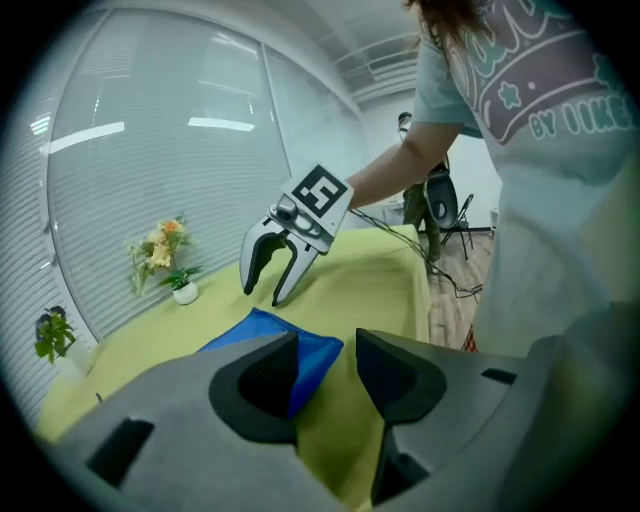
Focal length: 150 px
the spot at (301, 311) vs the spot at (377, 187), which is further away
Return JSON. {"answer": "spot at (377, 187)"}
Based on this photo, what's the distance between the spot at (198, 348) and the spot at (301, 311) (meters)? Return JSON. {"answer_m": 0.156}
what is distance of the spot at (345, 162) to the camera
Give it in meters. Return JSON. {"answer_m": 1.470}
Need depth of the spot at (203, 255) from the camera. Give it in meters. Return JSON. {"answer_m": 0.478}
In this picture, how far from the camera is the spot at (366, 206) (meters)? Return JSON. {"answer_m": 1.940}
